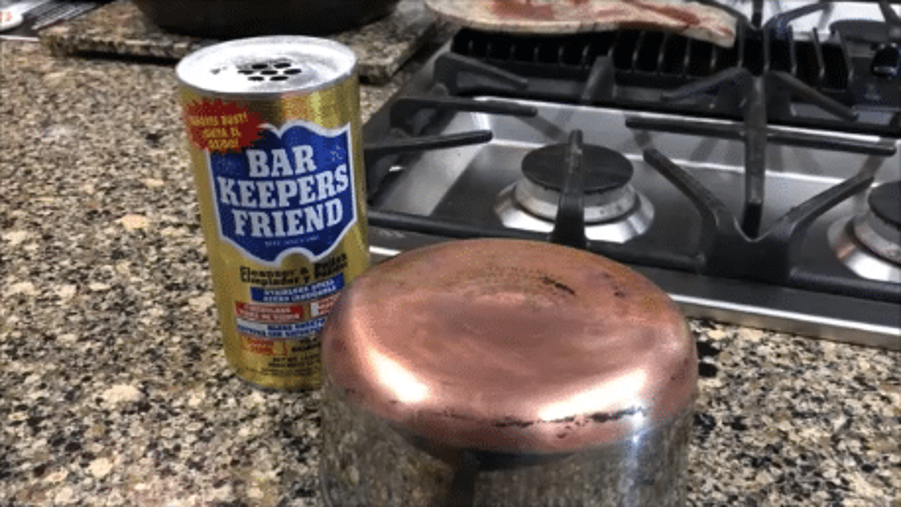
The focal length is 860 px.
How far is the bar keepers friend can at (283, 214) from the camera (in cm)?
43.0
